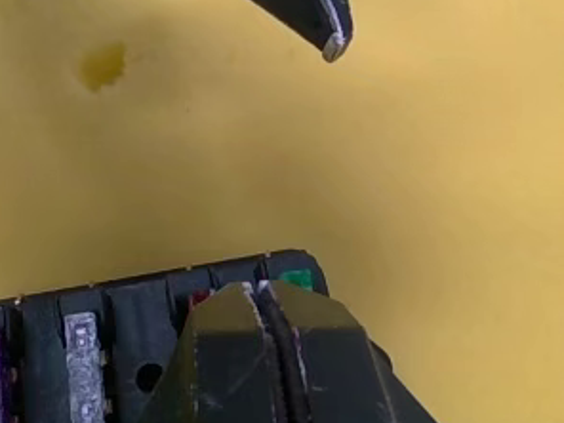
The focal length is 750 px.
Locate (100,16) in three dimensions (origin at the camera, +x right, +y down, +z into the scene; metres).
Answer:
(-0.042, -0.045, 0.172)

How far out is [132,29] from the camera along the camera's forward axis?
6.73 inches

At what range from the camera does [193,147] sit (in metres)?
0.158

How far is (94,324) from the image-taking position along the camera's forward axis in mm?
118

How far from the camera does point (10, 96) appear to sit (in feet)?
0.531

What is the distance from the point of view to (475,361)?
0.461ft

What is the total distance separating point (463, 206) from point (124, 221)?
0.223 ft

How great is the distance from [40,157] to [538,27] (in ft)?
0.372

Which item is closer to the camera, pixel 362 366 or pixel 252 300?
pixel 362 366

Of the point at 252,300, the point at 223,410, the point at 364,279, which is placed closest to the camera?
the point at 223,410

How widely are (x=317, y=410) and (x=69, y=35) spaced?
12.8 centimetres

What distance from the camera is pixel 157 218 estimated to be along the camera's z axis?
0.150 metres

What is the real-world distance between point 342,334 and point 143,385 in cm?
5.2

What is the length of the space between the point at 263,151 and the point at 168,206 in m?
0.023

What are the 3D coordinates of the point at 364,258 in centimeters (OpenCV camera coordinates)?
(1.6, 0.9, 14.8)

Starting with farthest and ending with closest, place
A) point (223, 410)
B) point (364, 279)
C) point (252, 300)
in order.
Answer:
1. point (364, 279)
2. point (252, 300)
3. point (223, 410)

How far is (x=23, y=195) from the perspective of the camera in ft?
0.496

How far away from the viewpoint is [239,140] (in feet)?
0.523

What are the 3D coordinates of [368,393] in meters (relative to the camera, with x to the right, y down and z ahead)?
(0.008, 0.017, 0.072)

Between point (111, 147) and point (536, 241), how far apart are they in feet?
0.288

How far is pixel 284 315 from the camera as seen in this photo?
0.086 metres

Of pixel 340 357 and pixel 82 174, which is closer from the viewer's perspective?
pixel 340 357
